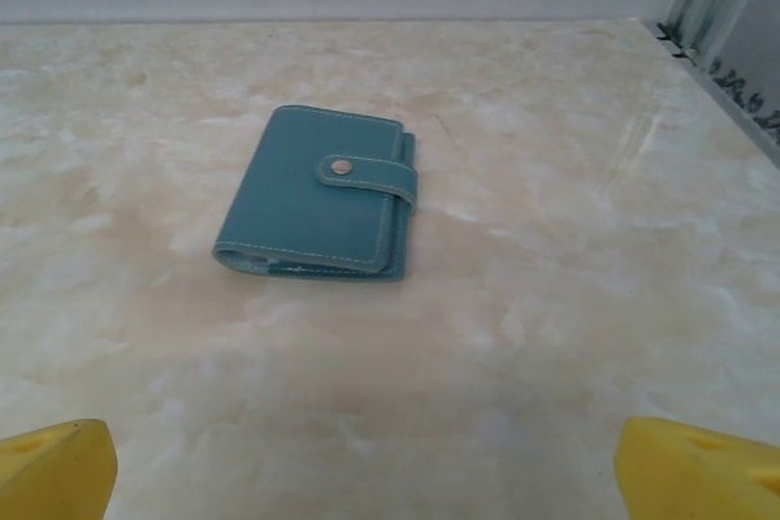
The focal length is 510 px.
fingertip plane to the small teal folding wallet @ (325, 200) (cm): 15
